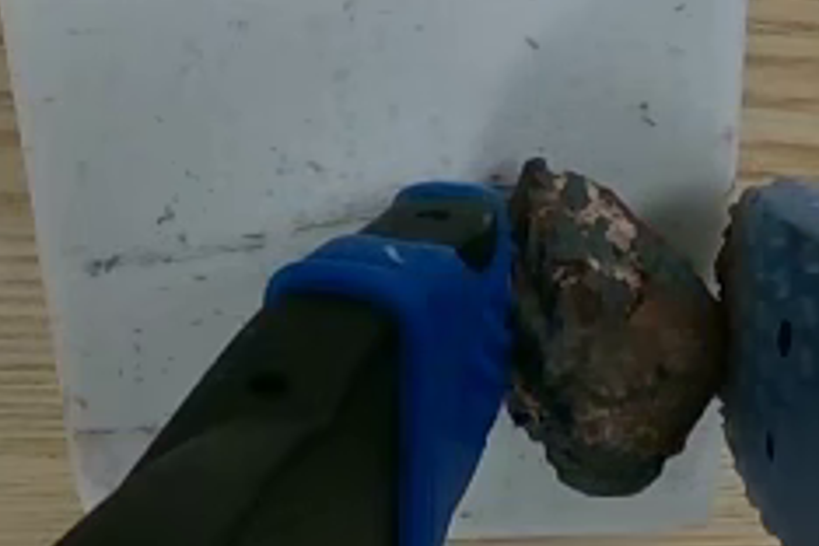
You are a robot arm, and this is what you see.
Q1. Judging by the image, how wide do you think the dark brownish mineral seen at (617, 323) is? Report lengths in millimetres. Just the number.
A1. 20

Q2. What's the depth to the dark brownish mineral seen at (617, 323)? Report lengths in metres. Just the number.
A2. 0.128

